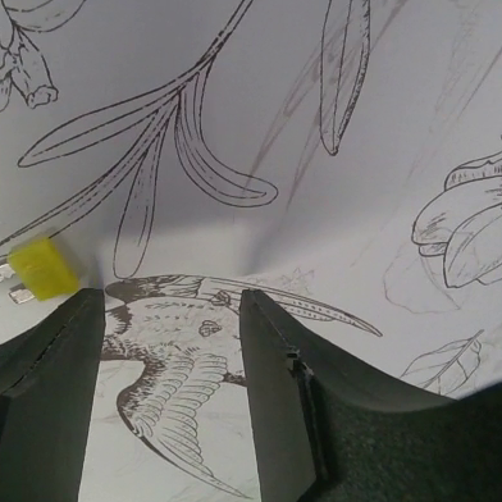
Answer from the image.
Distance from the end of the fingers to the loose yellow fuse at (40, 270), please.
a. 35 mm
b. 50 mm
a. 35 mm
